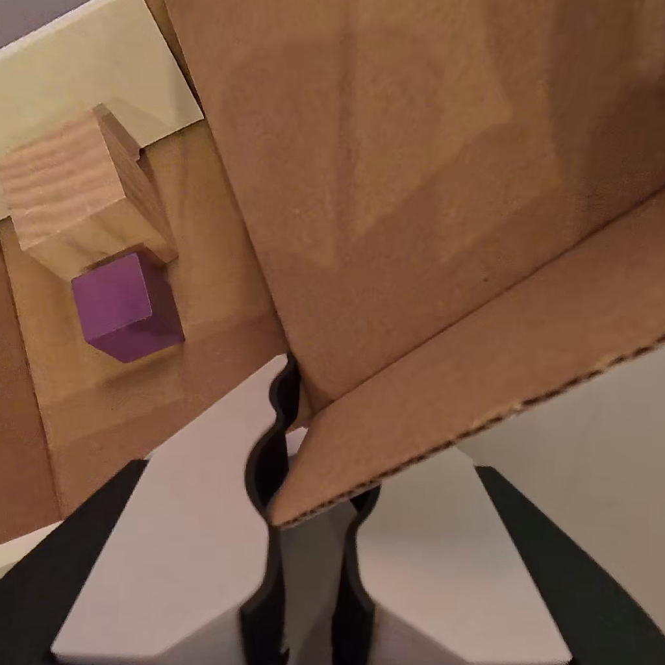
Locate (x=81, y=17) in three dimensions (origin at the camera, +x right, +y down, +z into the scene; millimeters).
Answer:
(-77, -93, 174)

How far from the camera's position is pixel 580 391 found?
0.544 feet

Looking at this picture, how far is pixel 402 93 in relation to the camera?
112 mm

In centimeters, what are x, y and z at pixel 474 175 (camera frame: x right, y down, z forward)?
(2.5, -2.6, 10.1)

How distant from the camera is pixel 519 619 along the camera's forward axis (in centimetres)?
6.4

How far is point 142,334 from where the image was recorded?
17.8 centimetres

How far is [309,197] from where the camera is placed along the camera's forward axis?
128 millimetres

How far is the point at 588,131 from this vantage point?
0.290 feet

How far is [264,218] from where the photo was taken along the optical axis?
13.9cm

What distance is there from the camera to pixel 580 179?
0.09m

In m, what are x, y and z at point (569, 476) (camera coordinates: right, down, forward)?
(0.072, 0.045, 0.157)

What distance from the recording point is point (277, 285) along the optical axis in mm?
135
